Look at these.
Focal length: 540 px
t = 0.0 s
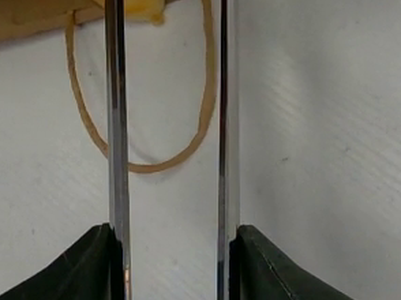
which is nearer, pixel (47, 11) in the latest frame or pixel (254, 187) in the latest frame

pixel (254, 187) in the latest frame

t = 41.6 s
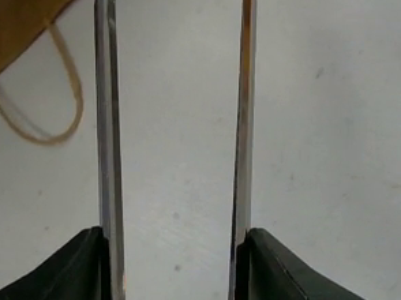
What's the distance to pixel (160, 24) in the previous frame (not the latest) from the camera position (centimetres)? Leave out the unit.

27.9

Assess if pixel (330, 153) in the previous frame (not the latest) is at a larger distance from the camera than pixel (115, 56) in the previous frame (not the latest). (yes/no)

no

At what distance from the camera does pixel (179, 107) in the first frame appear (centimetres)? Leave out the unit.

26.9

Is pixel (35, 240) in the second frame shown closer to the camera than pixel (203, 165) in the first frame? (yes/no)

no

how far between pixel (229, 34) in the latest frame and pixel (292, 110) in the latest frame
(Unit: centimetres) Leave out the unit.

6.9

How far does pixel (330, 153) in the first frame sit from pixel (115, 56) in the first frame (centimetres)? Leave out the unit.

12.2

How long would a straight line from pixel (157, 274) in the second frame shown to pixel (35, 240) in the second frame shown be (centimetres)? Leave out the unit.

11.1

